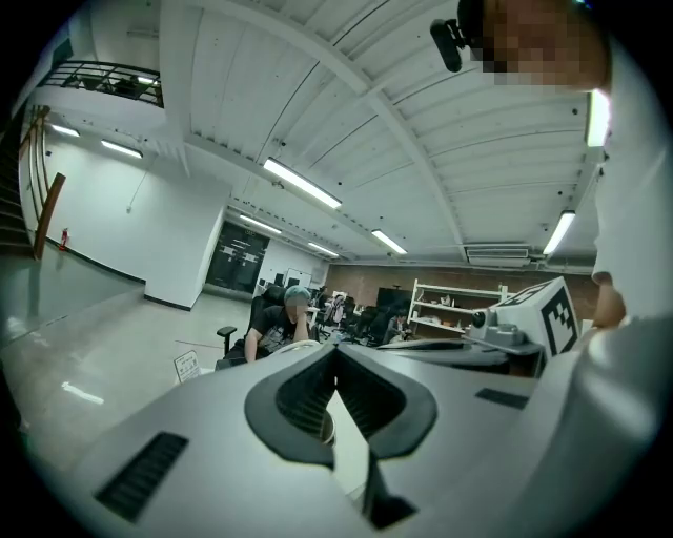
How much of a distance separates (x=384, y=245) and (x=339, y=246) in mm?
1624

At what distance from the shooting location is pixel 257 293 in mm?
4512

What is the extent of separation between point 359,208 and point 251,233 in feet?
11.561

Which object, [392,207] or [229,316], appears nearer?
[392,207]

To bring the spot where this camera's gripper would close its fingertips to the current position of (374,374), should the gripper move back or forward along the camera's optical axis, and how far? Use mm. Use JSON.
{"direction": "back", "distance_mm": 42}

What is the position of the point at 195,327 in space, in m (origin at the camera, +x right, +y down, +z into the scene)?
(-2.402, 1.005, 2.098)

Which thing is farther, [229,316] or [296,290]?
[229,316]

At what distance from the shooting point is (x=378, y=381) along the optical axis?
6.6cm

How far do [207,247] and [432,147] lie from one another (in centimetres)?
433.1

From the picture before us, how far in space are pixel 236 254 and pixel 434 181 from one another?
16.880ft

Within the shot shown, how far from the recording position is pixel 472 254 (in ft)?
9.103

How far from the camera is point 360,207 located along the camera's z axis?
292.2cm

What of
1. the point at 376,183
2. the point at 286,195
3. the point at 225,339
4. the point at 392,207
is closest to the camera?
the point at 225,339

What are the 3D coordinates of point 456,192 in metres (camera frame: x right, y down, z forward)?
(1.700, -1.069, 1.780)

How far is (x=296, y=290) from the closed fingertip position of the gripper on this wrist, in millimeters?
1221

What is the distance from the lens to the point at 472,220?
7.125ft

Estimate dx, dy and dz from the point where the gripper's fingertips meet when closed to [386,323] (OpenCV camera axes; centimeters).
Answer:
(114.8, 118.4, 329.6)

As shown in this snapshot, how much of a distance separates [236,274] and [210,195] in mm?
2466

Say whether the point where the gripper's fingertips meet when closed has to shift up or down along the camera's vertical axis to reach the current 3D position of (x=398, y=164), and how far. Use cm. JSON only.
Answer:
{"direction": "up", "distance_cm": 136.8}

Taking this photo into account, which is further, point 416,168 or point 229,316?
point 229,316

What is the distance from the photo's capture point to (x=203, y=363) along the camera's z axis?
1413 mm

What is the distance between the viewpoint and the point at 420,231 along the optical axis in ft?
10.358

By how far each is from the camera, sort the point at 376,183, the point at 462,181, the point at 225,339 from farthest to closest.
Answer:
the point at 376,183 > the point at 462,181 > the point at 225,339

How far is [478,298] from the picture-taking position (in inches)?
114.57

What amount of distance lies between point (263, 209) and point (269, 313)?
3.715 m

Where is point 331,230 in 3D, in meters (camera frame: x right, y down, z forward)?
(-0.106, -1.077, 4.381)

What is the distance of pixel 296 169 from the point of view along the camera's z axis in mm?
2223
